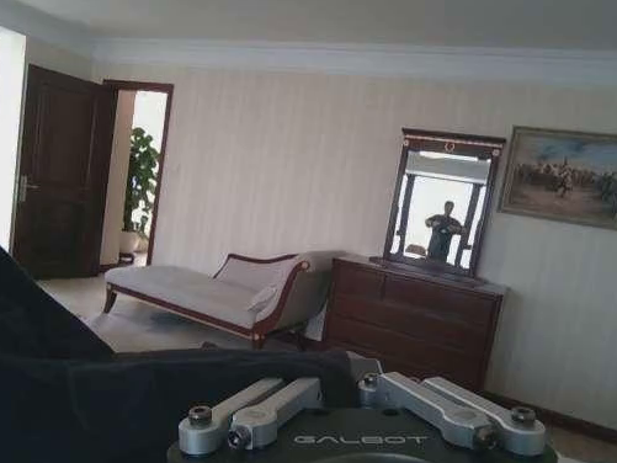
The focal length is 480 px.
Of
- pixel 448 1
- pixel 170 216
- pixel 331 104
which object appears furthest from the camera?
pixel 170 216

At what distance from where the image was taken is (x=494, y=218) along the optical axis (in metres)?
3.42

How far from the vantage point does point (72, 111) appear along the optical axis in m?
4.80

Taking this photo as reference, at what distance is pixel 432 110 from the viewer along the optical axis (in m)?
3.61

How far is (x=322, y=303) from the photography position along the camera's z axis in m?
3.84

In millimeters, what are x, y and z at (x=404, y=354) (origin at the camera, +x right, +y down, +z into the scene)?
(649, 828, 3201)

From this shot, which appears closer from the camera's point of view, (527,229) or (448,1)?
(448,1)

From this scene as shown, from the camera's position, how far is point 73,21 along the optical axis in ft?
15.04

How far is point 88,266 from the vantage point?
204.27 inches

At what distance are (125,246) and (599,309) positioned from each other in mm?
5034

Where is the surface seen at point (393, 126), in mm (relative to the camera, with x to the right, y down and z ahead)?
(656, -808, 3744)

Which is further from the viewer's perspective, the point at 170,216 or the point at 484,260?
the point at 170,216

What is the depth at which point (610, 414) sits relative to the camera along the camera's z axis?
3092 mm

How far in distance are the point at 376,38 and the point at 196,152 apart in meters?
1.95

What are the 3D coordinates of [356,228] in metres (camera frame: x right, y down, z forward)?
(0.388, -0.021, 3.881)

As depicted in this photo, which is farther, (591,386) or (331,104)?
(331,104)

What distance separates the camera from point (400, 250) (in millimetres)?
3669

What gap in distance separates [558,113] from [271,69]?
2.31 m

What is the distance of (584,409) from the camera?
3.16 m

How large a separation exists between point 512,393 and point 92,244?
14.193 feet

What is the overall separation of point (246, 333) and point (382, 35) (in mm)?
2344

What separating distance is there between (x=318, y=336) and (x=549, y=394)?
178.4 cm

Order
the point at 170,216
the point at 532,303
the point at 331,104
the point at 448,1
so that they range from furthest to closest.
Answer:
the point at 170,216 > the point at 331,104 > the point at 532,303 > the point at 448,1
